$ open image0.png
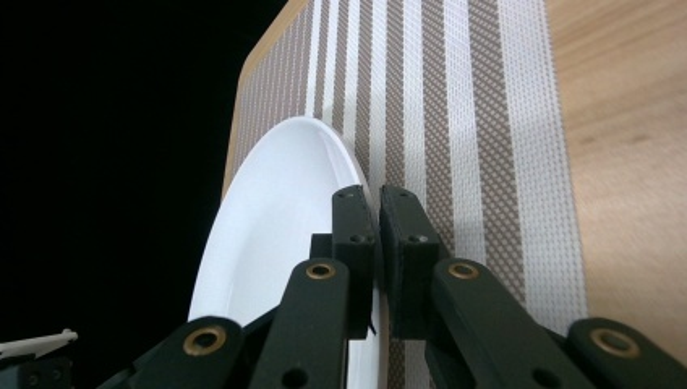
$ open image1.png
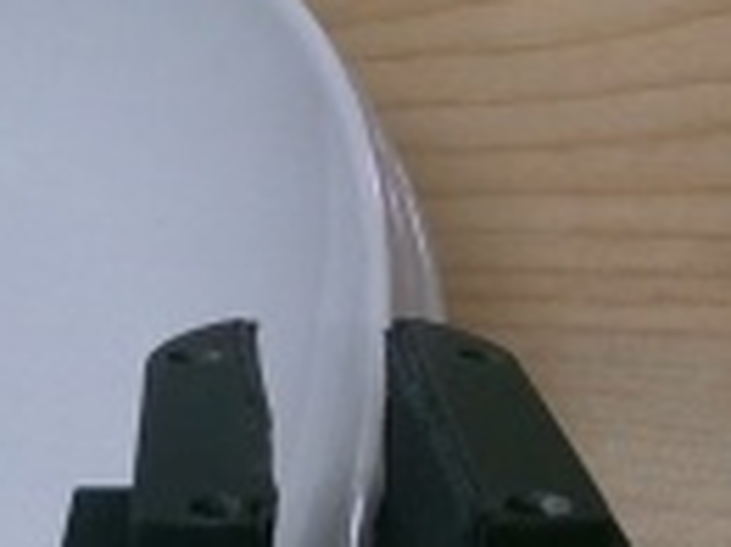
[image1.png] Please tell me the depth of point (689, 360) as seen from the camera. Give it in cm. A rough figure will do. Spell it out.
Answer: fourteen centimetres
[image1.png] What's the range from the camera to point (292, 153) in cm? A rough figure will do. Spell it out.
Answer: fifteen centimetres
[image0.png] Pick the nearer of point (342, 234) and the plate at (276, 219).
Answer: point (342, 234)
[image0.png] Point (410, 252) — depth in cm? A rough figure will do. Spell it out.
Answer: seven centimetres
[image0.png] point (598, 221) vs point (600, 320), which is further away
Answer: point (598, 221)
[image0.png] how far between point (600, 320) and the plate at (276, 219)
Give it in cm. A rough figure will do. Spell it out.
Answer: eighteen centimetres
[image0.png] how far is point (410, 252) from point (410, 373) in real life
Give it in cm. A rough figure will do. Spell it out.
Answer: seven centimetres
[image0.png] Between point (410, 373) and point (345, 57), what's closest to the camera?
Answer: point (410, 373)
